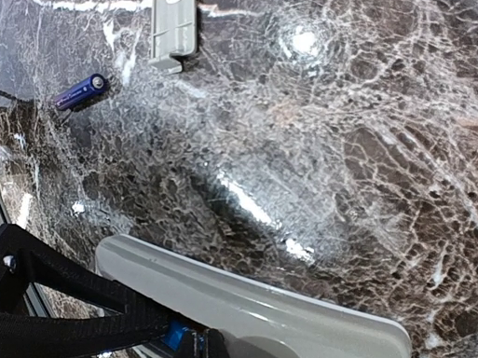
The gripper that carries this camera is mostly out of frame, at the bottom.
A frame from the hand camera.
Question: The battery at pixel column 94, row 86: still ahead of the fingertips after they advance 4 centimetres in the direction they face? (yes/no)
Answer: Yes

Question: Does the battery at pixel column 94, row 86 lie left or right of the jaws?
Answer: Left

Question: State the up/down offset of the battery at pixel column 94, row 86 from the gripper's pointing line in the gripper's frame. (Unit: centimeters)
Answer: Up by 6.6 centimetres

